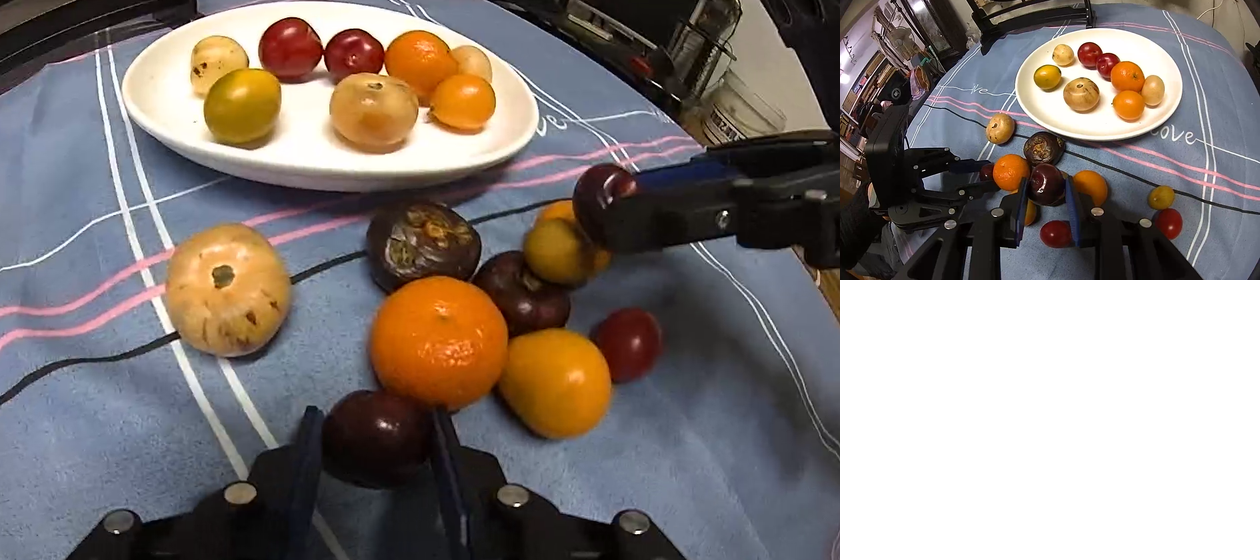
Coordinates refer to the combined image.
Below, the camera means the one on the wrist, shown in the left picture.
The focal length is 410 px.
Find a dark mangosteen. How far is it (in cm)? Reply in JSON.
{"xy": [423, 245], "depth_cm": 14.9}
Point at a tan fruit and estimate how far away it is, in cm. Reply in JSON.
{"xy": [226, 289], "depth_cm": 12.2}
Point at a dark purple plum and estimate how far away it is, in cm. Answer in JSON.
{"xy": [378, 444], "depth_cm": 10.7}
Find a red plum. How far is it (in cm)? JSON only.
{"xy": [629, 345], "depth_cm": 14.1}
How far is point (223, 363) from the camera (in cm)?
13.6
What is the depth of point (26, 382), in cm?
11.0
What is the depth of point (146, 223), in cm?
15.8
